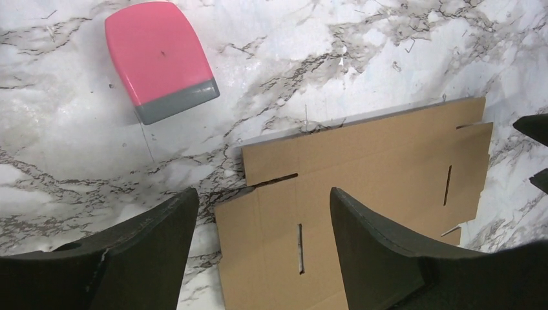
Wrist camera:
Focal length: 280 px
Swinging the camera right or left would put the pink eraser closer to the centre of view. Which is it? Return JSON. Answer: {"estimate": "left"}
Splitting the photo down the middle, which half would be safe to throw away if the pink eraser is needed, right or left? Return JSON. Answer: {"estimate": "right"}
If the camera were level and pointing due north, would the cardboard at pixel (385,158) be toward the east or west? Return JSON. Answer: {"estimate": "east"}
